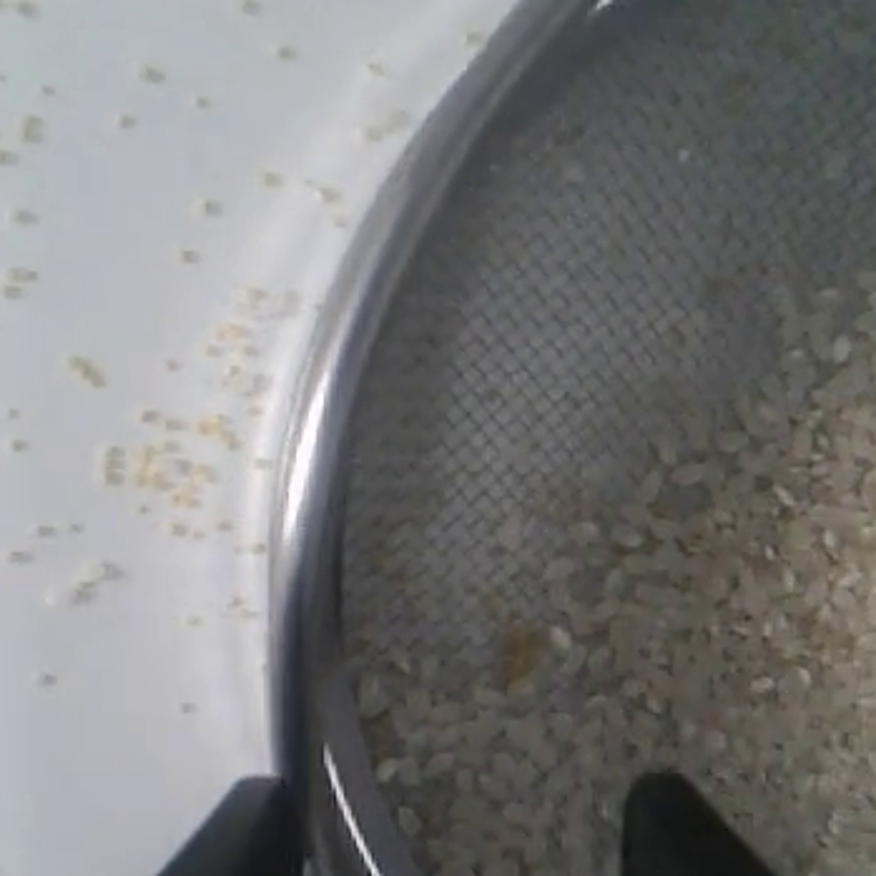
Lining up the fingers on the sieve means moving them 2.8 centimetres right and 6.1 centimetres up.
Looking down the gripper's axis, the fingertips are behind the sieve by 8.3 centimetres.
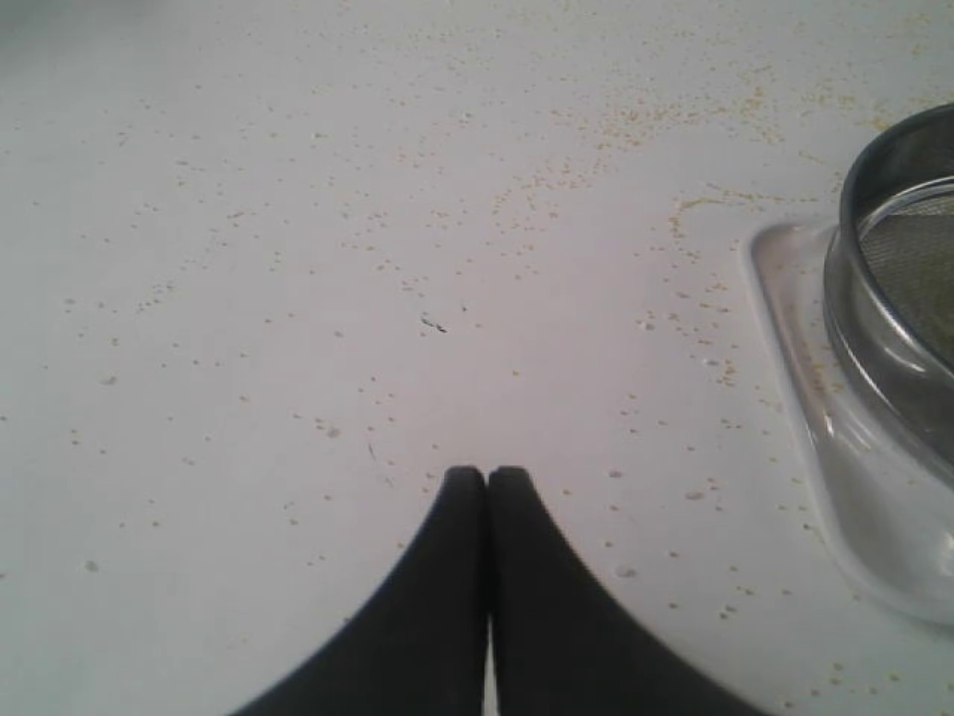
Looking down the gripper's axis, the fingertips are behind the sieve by 21.7 centimetres.
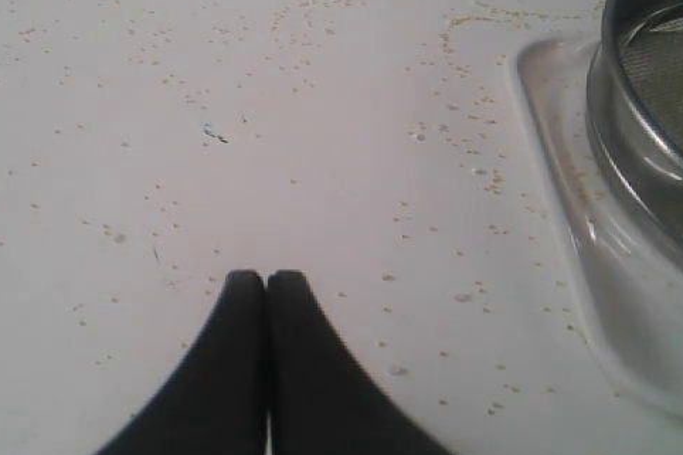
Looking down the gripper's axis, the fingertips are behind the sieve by 21.6 centimetres.
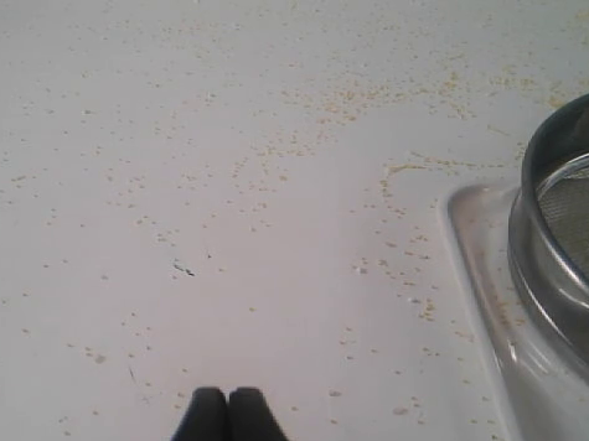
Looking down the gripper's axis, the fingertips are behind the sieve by 21.6 centimetres.
